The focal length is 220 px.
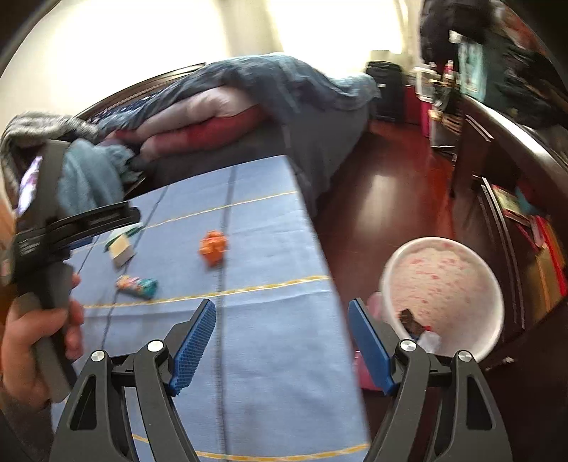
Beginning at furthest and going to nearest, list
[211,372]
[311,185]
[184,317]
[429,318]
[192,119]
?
[311,185] → [192,119] → [429,318] → [184,317] → [211,372]

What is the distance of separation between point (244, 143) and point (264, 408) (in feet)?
1.77

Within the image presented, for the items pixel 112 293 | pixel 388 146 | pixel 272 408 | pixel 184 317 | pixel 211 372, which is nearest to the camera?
pixel 272 408

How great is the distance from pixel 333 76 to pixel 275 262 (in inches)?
44.86

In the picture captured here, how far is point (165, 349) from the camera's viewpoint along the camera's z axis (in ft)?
0.22

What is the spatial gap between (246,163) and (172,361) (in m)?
0.43

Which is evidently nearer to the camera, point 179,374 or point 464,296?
point 179,374

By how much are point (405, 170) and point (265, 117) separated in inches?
47.37

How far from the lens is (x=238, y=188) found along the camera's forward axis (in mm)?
359

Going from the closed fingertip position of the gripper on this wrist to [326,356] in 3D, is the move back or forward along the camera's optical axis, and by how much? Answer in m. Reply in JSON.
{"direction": "forward", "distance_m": 0.023}

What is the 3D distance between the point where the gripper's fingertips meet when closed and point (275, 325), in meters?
0.06

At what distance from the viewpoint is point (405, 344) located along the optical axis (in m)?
0.07

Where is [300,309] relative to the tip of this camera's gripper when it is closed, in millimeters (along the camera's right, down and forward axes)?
(17, 21, 57)

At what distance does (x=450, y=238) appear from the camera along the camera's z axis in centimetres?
80.8

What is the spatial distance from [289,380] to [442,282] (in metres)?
0.38

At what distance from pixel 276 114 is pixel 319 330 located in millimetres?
474

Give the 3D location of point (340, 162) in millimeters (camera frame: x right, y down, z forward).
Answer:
(313, -430, 1054)

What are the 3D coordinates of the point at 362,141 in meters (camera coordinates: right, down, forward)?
(0.717, -0.897, 1.652)

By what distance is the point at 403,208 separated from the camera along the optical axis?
3.320 feet

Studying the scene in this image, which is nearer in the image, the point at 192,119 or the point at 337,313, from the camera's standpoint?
the point at 337,313

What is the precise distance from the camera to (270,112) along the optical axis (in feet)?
1.48

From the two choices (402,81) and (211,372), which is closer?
(211,372)

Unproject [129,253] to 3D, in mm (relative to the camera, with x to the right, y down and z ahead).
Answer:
(-235, 15, 280)

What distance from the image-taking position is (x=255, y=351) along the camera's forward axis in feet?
0.54

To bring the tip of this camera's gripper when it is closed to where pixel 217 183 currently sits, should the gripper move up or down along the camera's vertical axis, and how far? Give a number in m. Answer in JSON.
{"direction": "up", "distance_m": 0.152}

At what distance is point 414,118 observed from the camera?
1.84m

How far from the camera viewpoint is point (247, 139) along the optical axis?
0.50 metres
